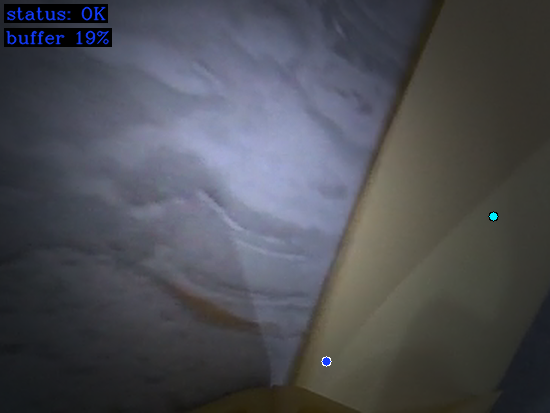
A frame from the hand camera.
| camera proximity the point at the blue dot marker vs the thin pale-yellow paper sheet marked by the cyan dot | The point at the blue dot marker |
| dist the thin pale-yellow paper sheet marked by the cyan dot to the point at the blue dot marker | 0.049 m |
